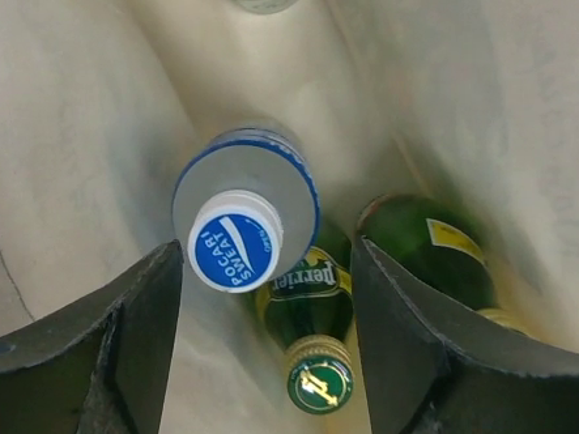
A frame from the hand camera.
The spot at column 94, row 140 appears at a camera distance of 193 mm.
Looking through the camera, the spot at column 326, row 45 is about 340 mm away.
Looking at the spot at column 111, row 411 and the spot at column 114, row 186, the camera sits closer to the spot at column 111, row 411.
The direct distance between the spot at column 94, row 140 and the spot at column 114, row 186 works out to 20 mm.
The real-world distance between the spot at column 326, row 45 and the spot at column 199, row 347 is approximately 223 mm.
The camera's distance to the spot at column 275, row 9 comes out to 326 mm.
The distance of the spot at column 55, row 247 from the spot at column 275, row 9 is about 232 mm.
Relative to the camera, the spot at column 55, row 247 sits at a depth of 155 mm.
